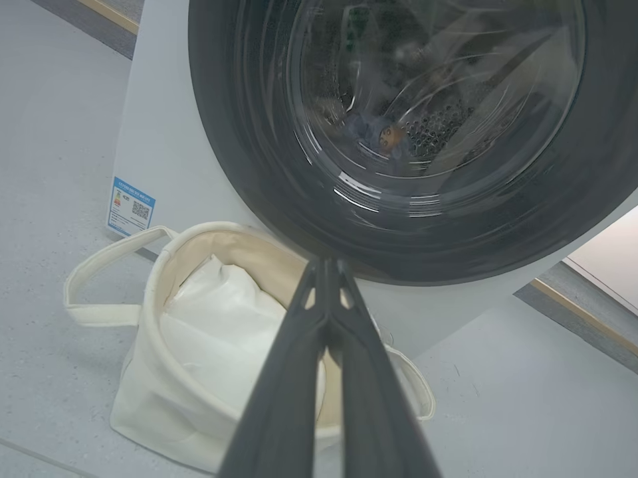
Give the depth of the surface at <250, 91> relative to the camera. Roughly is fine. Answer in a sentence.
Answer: The estimated depth of the surface at <250, 91> from the camera is 36 cm.
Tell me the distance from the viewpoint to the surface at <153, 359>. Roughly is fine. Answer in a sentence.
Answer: The z-distance from the camera to the surface at <153, 359> is 30 cm.
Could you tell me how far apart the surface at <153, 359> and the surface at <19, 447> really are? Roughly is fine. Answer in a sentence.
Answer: The straight-line distance between the surface at <153, 359> and the surface at <19, 447> is 24 cm.
